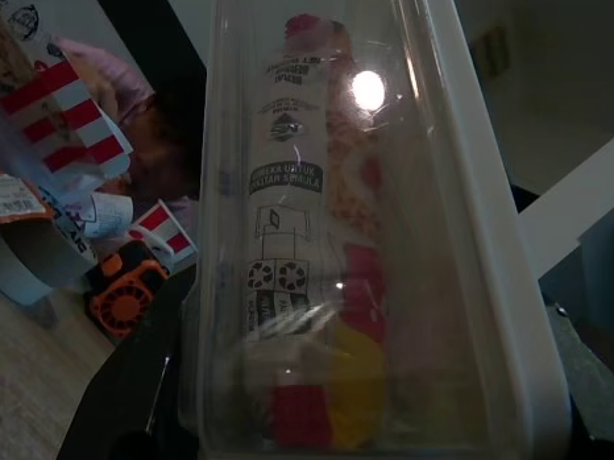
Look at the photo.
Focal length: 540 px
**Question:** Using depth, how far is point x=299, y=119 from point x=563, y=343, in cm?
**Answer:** about 6.1 cm

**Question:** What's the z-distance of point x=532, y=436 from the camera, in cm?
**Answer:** about 6.3 cm

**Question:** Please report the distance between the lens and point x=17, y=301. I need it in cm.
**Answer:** about 39.0 cm

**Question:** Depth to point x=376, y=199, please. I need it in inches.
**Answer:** about 3.5 in

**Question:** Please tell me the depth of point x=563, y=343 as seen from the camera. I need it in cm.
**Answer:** about 7.3 cm

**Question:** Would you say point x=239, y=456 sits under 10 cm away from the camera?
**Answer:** yes

